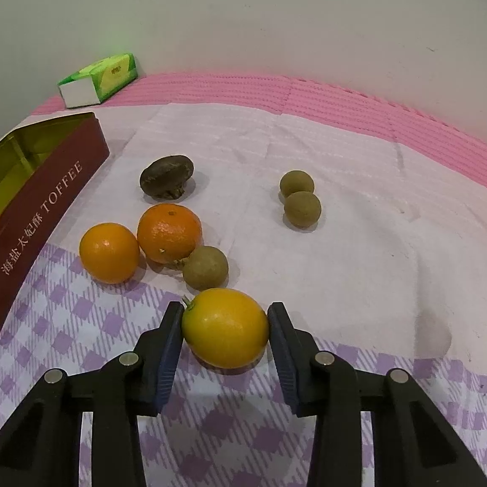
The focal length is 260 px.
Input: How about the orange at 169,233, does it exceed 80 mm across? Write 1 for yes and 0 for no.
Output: 0
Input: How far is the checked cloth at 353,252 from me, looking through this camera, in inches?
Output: 6.2 in
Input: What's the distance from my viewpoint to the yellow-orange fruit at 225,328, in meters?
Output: 0.097 m
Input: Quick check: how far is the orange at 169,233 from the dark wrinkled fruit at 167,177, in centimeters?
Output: 5.6 cm
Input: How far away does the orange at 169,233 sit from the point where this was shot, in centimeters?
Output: 14.1 cm
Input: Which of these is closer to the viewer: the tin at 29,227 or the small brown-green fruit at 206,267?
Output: the small brown-green fruit
